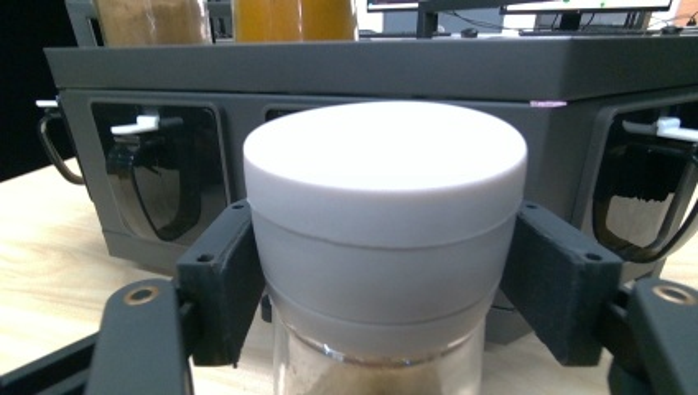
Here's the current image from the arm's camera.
So how far is the white lid at (386, 206) from the jar at (379, 362)? -> 0.035 meters
Please report the distance between the lens and the jar at (379, 362). -> 0.072 meters
How far away from the viewer does the white lid at (386, 206) sit? -> 0.057 meters
I'm trying to tell which is farther from the camera, the point at (107, 198) or the point at (201, 254). -> the point at (107, 198)
